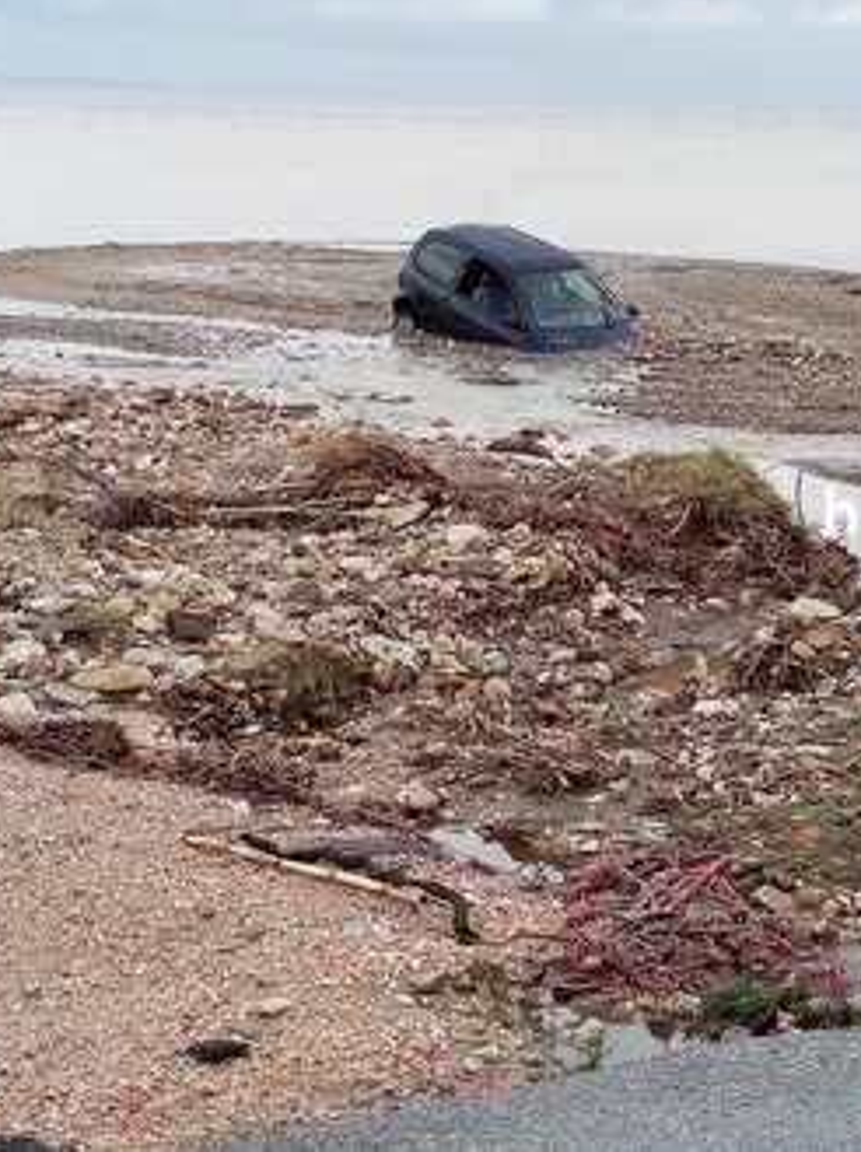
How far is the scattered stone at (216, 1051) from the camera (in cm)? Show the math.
Edge pixels: (184, 1053), (250, 1049)
Real size ≈ 20.8 cm
Size in pixels = √((250 - 184)² + (1053 - 1049)²) = 66 px
Focal length ≈ 1870 px
Distance from the camera = focal length × real size / size in pixels = 1870 × 20.8 / 66 = 589.3 cm
